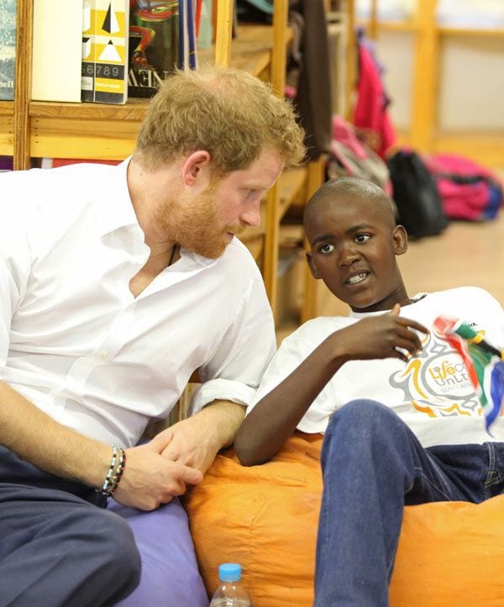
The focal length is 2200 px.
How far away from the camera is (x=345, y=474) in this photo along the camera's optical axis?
11.7 feet

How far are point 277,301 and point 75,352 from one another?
444 centimetres

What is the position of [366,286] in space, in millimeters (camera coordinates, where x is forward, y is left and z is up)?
(4465, -233, 35)

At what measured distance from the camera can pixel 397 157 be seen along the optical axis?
41.0 ft

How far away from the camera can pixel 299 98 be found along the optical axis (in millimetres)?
7891

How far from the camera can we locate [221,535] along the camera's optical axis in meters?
4.03

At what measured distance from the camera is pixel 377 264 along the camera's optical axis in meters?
4.48

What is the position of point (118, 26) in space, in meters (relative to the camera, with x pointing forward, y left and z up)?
(4.71, 0.29, 0.59)

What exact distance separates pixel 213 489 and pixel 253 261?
586 mm

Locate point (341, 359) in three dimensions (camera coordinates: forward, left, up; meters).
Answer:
(3.84, -0.16, -0.10)

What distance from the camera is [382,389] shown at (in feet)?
14.1

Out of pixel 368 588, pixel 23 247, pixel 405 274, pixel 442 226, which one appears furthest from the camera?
pixel 442 226

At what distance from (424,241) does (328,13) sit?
2841 mm

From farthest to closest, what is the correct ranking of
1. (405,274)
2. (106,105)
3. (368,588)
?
(405,274) → (106,105) → (368,588)

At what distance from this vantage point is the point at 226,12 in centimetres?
490

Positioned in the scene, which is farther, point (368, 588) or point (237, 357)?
point (237, 357)

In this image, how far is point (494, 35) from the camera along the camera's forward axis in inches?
635

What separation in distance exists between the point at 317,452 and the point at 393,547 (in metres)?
0.75

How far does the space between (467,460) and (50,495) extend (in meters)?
0.83

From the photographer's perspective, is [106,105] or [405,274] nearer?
[106,105]

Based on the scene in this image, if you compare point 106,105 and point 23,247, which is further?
point 106,105

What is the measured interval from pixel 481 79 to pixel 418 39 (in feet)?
1.85

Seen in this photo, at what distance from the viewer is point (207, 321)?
4.34m
